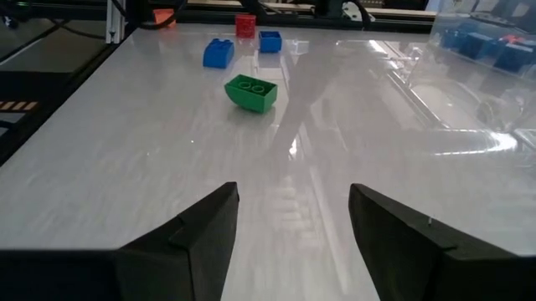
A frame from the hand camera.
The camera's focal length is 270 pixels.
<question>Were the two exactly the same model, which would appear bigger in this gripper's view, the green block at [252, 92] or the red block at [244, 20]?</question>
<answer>The green block.</answer>
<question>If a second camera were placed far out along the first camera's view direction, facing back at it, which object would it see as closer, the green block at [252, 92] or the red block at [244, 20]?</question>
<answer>The red block.</answer>
